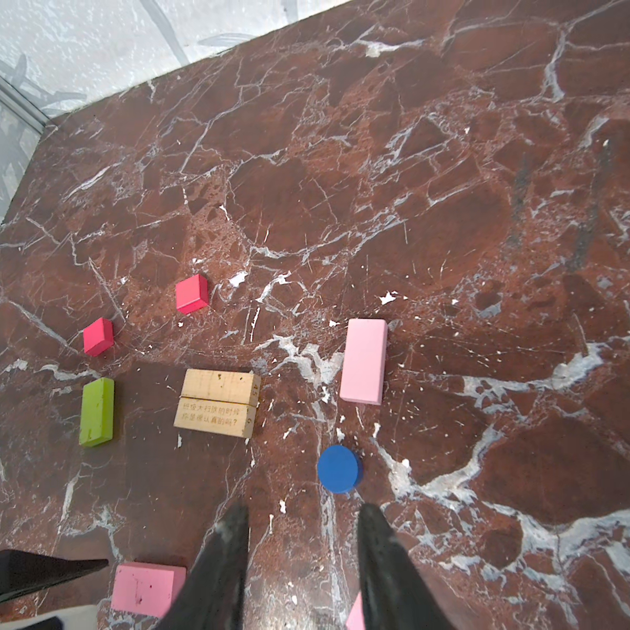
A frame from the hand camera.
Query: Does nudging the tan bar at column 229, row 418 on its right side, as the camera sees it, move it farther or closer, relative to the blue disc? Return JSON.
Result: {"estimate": "farther"}
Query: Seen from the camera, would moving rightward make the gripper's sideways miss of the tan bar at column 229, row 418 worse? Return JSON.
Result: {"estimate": "yes"}
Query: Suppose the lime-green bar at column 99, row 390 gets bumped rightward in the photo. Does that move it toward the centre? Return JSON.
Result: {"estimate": "yes"}
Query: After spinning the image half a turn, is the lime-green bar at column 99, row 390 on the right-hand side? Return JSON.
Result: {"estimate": "yes"}
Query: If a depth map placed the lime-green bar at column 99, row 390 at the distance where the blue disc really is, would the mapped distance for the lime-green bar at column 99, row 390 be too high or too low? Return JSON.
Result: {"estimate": "too low"}
